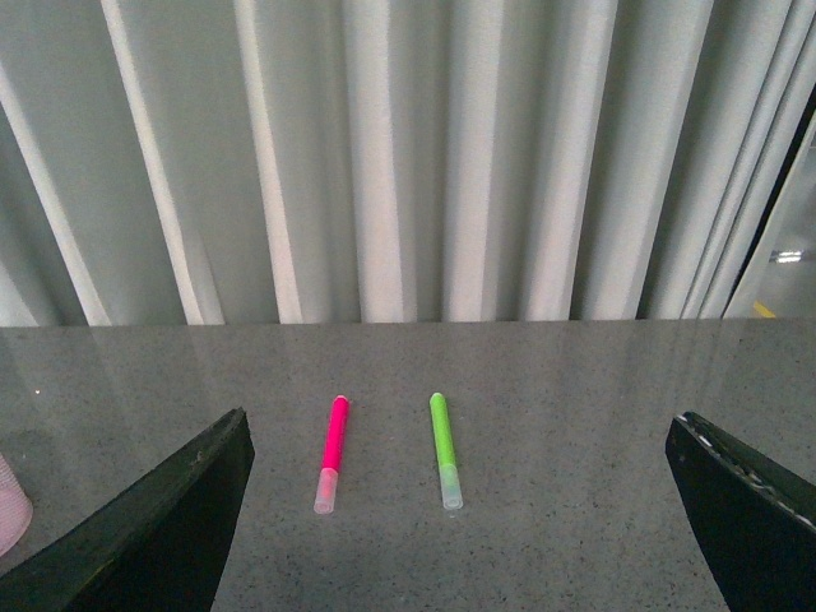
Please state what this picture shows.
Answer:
The picture shows two slender, pen-like objects, one pink and one green, lying on a dark grey speckled surface in front of a pale curtain.
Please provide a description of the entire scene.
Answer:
A pink and a green stick-like object, each with a translucent whitish end, lie apart on a dark grey speckled surface. A pale grey curtain hangs in folds behind the surface, and part of a pink object is visible at the left edge. Two black gripper jaws extend into view from the lower left and lower right.
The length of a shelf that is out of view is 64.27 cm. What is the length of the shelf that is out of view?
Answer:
64.27 cm
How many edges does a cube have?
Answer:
A cube has twelve edges.
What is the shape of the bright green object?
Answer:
A long, thin cylinder
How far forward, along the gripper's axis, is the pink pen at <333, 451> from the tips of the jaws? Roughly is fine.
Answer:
25 cm
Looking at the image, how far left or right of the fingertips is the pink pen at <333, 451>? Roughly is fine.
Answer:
8 cm left
